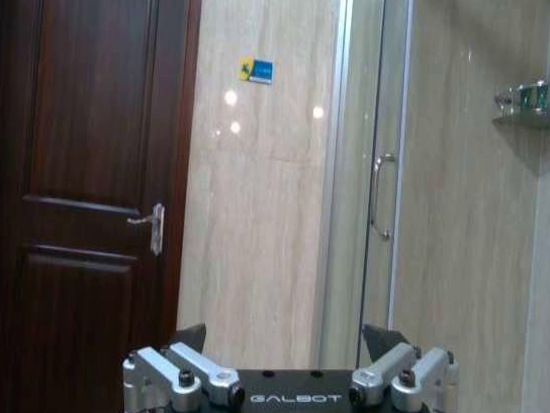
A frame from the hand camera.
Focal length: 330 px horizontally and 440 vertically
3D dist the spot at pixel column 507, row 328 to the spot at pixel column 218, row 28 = 4.7 ft
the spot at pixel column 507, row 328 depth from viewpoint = 4.3 ft
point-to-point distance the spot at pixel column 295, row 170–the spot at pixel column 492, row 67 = 2.9 ft
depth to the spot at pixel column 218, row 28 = 4.1 ft
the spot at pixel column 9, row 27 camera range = 4.1 ft
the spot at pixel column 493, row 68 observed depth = 4.5 ft
